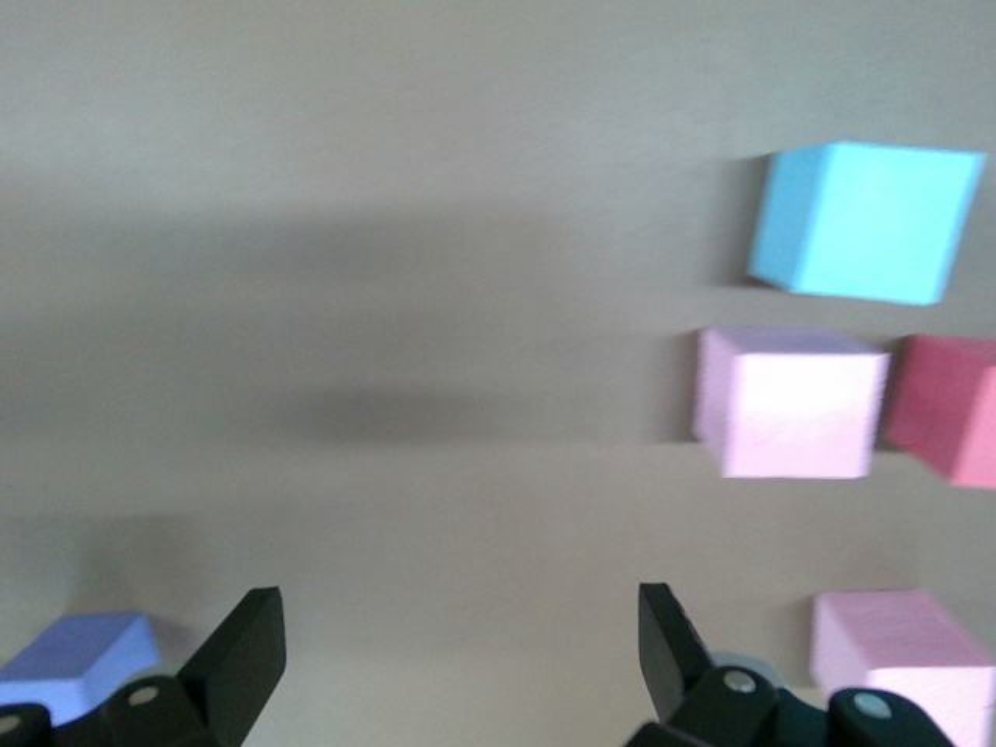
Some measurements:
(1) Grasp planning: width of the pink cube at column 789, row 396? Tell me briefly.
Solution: Somewhere near 85 millimetres.
